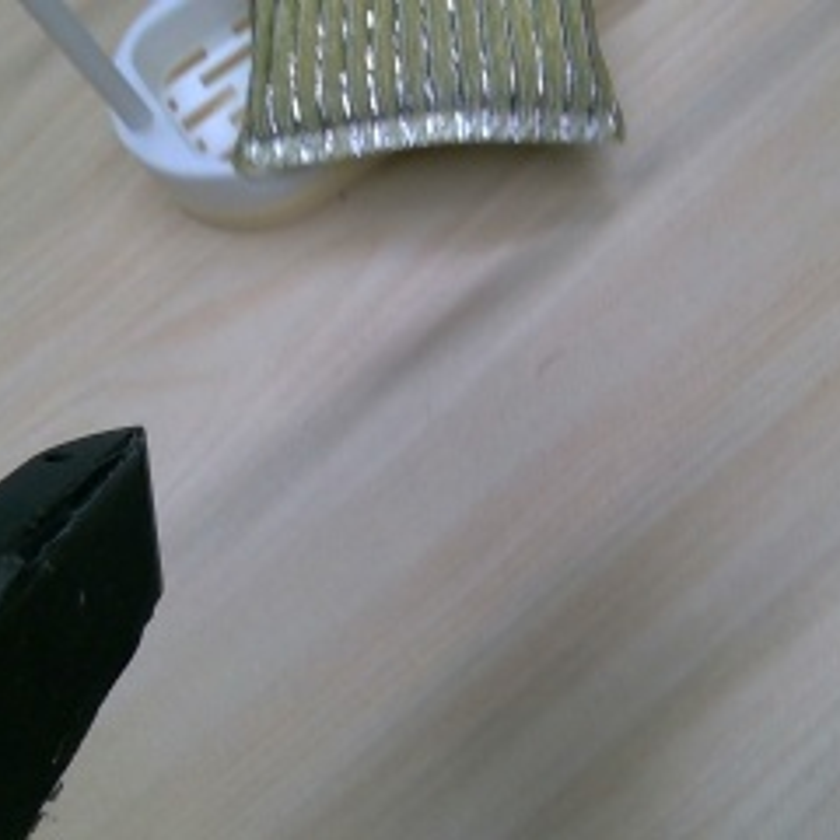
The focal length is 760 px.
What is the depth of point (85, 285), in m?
0.215
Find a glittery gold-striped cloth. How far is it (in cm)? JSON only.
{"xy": [383, 75], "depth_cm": 17.7}
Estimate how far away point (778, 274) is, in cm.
18.1
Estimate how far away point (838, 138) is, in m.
0.188
